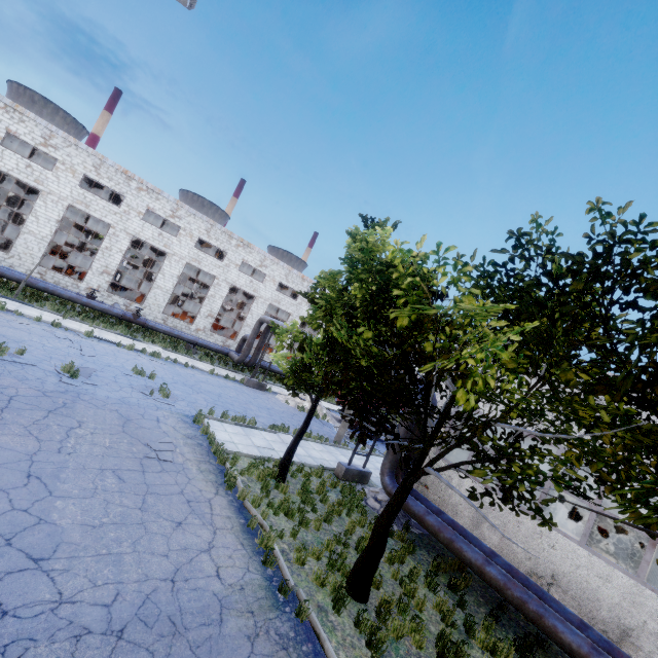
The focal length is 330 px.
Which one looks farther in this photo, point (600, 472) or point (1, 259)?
point (1, 259)

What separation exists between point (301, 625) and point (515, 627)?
7065 millimetres

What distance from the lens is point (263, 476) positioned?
10945 mm

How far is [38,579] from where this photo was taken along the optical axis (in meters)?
4.96

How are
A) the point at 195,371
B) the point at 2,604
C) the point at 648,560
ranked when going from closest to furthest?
1. the point at 2,604
2. the point at 648,560
3. the point at 195,371

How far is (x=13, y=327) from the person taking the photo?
49.1ft

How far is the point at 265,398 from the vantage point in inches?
915

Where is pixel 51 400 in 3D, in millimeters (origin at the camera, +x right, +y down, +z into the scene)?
(-8586, 2214, 10195)

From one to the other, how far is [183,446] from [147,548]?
15.9 feet

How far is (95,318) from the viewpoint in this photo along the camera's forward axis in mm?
22812

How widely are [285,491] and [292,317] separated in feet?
88.7

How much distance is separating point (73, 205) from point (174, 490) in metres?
26.1

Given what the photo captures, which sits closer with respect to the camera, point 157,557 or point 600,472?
point 600,472

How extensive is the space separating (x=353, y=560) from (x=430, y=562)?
342cm

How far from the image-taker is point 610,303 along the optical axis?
14.0 feet

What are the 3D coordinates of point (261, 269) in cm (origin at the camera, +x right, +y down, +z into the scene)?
(-693, -608, 3384)

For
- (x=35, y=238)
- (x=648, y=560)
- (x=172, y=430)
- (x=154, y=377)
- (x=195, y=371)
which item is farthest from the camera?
(x=35, y=238)

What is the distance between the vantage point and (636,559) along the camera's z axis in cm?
1492

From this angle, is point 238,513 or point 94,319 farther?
point 94,319

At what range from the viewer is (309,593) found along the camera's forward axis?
23.2 feet

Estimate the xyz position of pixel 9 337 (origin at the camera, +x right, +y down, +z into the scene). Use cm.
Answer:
(-1318, 36, 1359)

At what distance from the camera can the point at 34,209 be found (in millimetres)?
23656

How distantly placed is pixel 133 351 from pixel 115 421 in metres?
10.6
